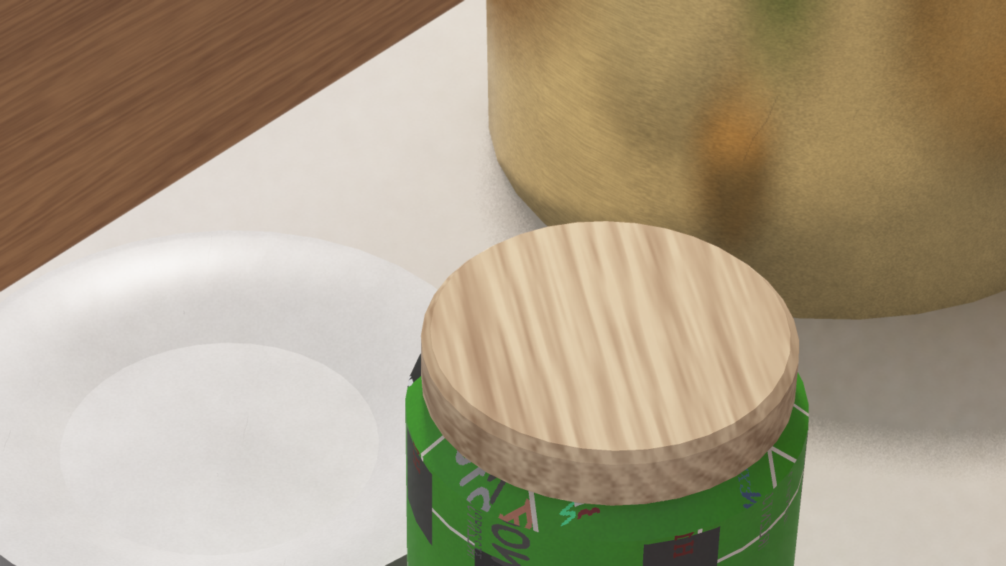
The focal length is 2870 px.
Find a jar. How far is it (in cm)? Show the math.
Location: (605, 407)
Edge pixels: (406, 393), (805, 393)
Span in the image = 805 - 406 = 399 px
Actual span: about 8.6 cm
Distance from the camera = focal length * actual span / span in the image = 2870 * 8.6 / 399 = 61.9 cm
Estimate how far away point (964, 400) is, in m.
0.773
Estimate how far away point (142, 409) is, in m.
0.760
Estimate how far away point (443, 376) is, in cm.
59.2
